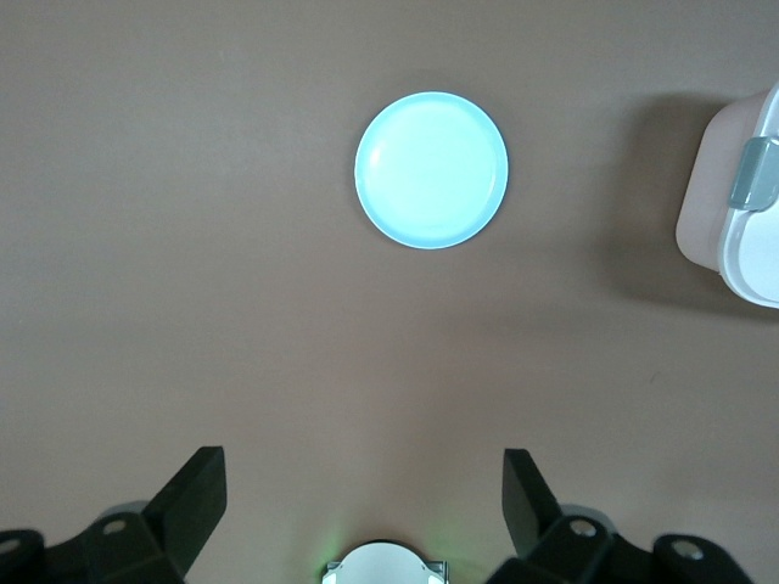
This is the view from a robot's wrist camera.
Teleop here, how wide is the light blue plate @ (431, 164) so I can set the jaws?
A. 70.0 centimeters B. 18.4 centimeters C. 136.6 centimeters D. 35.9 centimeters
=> B
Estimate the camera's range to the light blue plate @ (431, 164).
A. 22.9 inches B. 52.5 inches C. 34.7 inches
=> A
